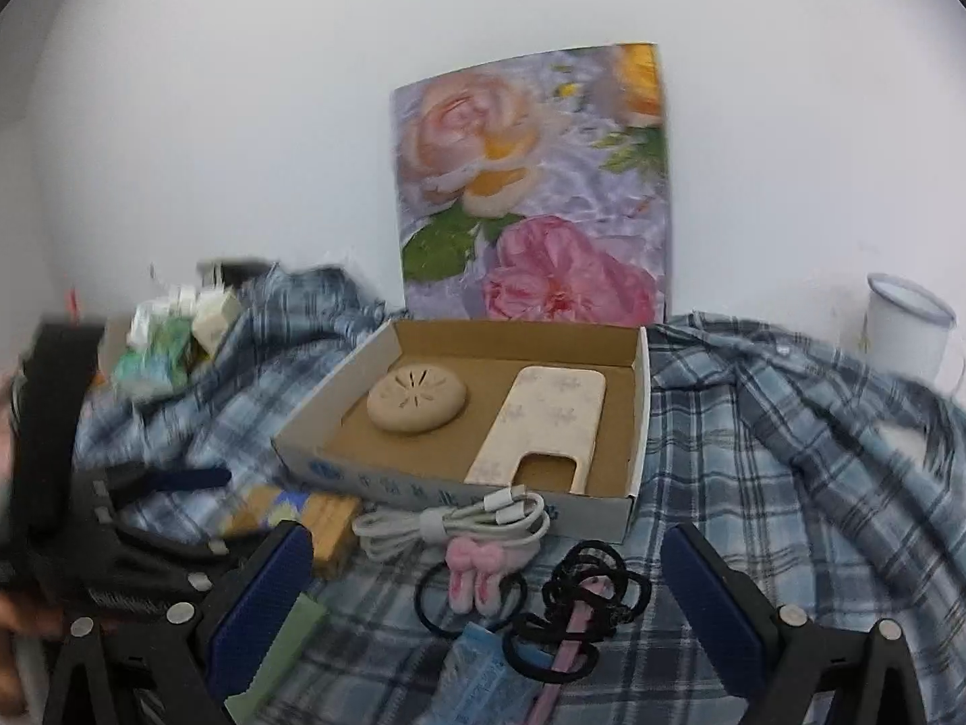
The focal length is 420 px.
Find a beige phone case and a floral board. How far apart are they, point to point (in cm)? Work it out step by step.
Beige phone case: pixel (550, 412), depth ≈ 28.1 cm
Floral board: pixel (531, 169), depth ≈ 34.6 cm
Offset in the image plane ≈ 22.8 cm
Depth offset = 34.6 - 28.1 = 6.5 cm
Straight-line distance = sqrt(offset in the image plane^2 + depth offset^2) = sqrt(22.8^2 + 6.5^2) = 23.7 cm
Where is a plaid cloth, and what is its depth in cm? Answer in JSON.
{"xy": [763, 449], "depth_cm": 23.4}
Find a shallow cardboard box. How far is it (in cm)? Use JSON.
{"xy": [423, 476], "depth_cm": 21.2}
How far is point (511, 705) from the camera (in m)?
0.12
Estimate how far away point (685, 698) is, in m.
0.12
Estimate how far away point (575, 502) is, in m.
0.19
